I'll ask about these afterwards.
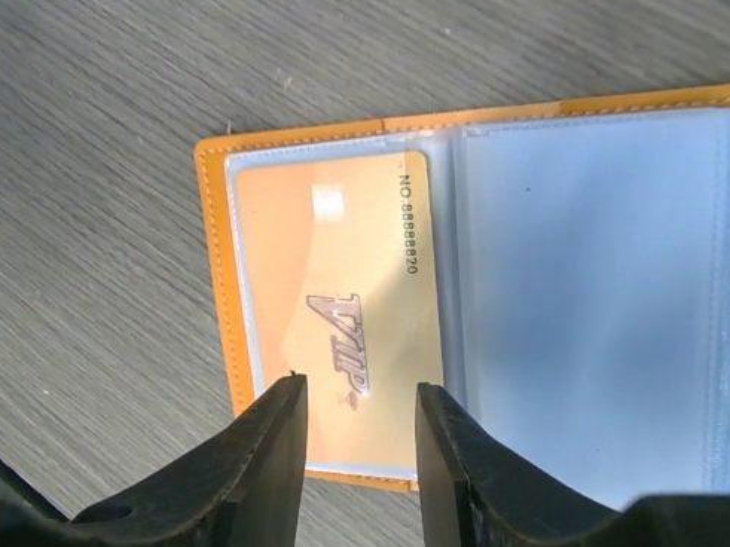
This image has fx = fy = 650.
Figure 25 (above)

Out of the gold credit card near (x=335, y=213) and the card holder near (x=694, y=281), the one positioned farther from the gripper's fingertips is the card holder.
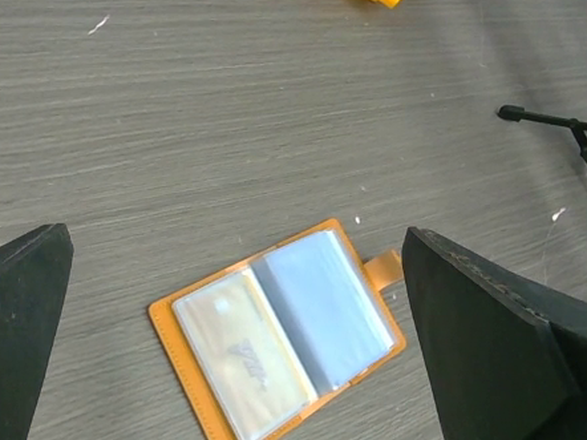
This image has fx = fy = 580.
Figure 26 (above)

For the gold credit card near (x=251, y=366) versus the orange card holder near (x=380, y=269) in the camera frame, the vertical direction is down.
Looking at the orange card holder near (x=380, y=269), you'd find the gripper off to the left in this shot.
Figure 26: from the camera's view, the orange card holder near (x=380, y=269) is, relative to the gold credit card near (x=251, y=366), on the right.
